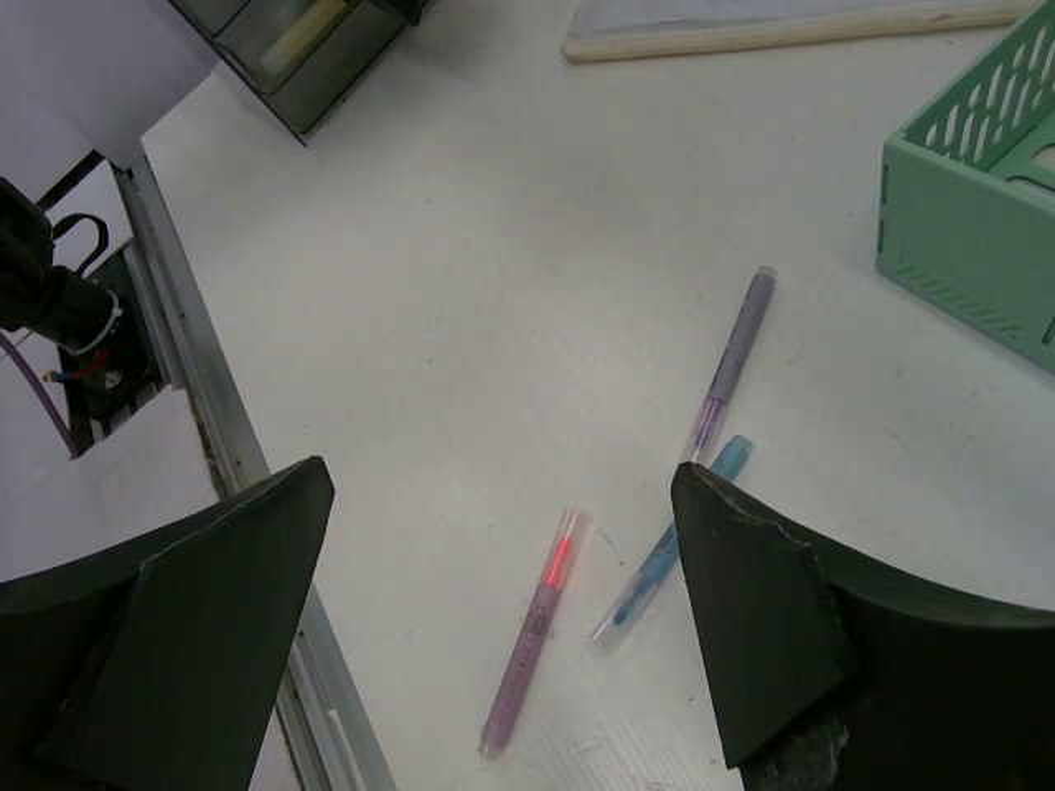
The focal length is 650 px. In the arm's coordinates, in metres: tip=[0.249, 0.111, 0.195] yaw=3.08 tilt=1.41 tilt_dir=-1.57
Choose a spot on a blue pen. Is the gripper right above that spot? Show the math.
Blue pen: pixel (643, 585)
Where the gripper would land: (661, 618)
Gap right in the picture ≈ -0.006 m
Gap up in the picture ≈ 0.015 m
Picture right, in the arm's axes = (cos(yaw), sin(yaw)) = (cos(3.08), sin(3.08)) = (-0.998, 0.062)
Picture up, in the arm's axes = (-sin(yaw), cos(yaw)) = (-0.062, -0.998)
Move = gap right × picture right + gap up × picture up = -0.006 × (-0.998, 0.062) + 0.015 × (-0.062, -0.998) = (0.005, -0.015) m
Goal = tip + move = (0.249, 0.111) + (0.005, -0.015) = (0.254, 0.096) m
Distance to move = √(0.005² + (-0.015)²) = 0.016 m
Lined up (within 0.02 m)? 0.016 < 0.02, so yes
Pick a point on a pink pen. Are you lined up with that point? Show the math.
Pink pen: pixel (500, 724)
Where the gripper would land: (661, 618)
Gap right in the picture ≈ -0.079 m
Gap up in the picture ≈ -0.043 m
Picture right, in the arm's axes = (cos(yaw), sin(yaw)) = (cos(3.08), sin(3.08)) = (-0.998, 0.062)
Picture up, in the arm's axes = (-sin(yaw), cos(yaw)) = (-0.062, -0.998)
Move = gap right × picture right + gap up × picture up = -0.079 × (-0.998, 0.062) + (-0.043) × (-0.062, -0.998) = (0.082, 0.038) m
Goal = tip + move = (0.249, 0.111) + (0.082, 0.038) = (0.331, 0.149) m
Distance to move = √(0.082² + 0.038²) = 0.090 m
Lined up (within 0.02 m)? 0.090 ≥ 0.02, so no
